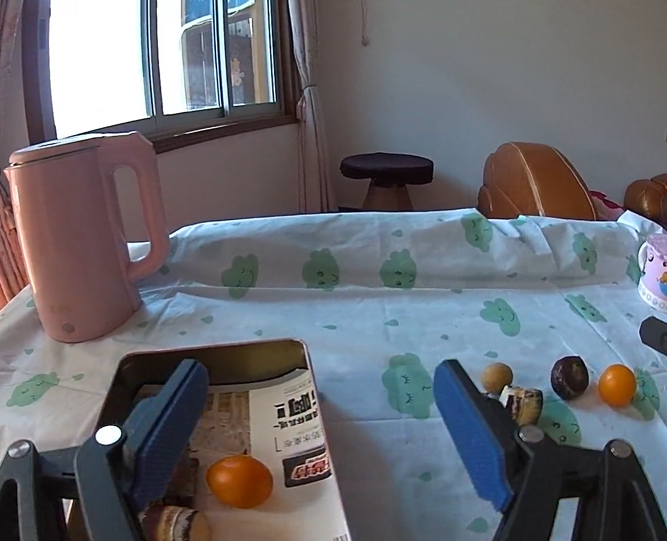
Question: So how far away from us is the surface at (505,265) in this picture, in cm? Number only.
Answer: 39.5

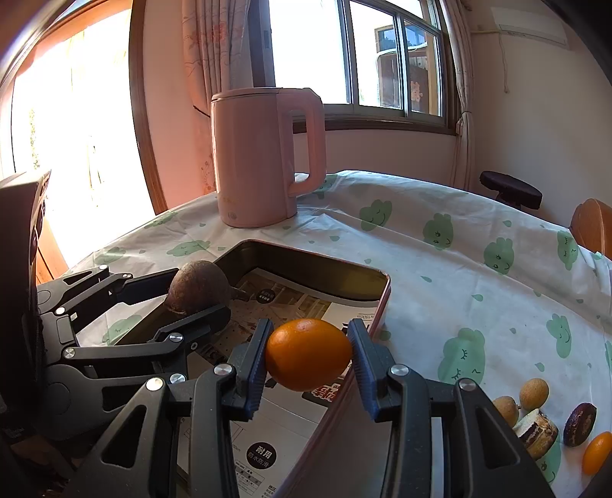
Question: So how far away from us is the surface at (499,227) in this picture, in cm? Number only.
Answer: 22.9

